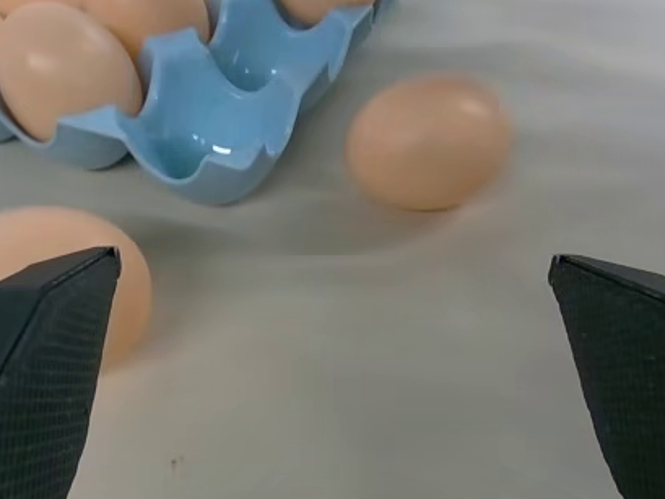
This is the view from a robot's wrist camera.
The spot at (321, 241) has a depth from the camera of 19.1 centimeters.
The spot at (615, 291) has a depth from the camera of 8.7 centimeters.
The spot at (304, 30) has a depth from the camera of 25.4 centimeters.
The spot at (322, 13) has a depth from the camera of 24.8 centimeters.
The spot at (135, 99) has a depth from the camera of 19.6 centimeters.
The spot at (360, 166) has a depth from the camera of 19.0 centimeters.
